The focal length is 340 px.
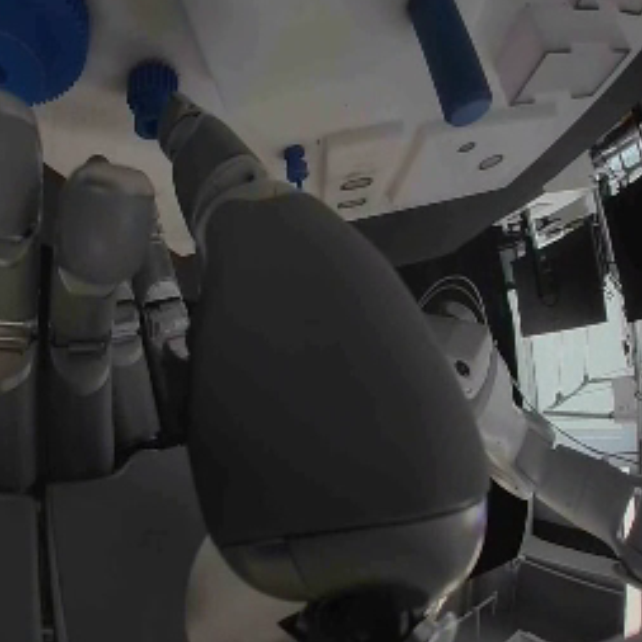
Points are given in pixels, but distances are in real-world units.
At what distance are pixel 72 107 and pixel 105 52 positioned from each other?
0.036m

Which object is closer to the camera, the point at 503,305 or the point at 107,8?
the point at 107,8

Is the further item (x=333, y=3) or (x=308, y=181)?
(x=308, y=181)

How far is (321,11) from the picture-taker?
3.64 inches

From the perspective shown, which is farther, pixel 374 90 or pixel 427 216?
pixel 427 216

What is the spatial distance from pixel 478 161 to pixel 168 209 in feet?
0.815

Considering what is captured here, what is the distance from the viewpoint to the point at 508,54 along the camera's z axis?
14.6 centimetres

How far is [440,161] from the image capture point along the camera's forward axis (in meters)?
0.244

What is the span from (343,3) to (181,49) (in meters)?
0.064

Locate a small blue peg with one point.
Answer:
[153, 92]

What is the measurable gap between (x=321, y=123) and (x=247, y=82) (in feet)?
0.231

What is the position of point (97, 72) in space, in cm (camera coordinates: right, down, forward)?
(-8.5, -7.8, 9.7)

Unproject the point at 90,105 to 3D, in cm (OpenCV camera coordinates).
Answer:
(-9.9, -7.5, 11.1)

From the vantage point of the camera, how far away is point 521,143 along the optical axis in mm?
248

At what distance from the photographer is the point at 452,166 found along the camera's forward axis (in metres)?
0.259

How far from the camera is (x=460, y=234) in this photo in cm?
56.3

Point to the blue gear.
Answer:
(3, 8)

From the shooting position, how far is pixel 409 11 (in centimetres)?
9.8

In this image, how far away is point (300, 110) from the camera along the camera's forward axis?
164 millimetres
